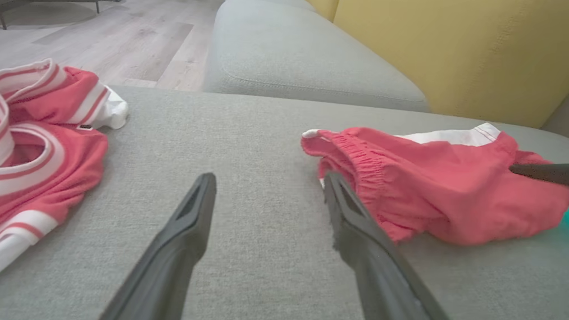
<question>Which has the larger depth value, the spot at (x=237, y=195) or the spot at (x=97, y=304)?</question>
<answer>spot at (x=237, y=195)</answer>
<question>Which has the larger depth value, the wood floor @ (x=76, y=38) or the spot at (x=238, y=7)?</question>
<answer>wood floor @ (x=76, y=38)</answer>
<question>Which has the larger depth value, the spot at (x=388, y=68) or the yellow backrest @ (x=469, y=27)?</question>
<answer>spot at (x=388, y=68)</answer>
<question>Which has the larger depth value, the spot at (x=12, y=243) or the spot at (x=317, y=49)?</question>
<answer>spot at (x=317, y=49)</answer>
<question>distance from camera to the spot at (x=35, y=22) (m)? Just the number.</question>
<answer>1.594</answer>
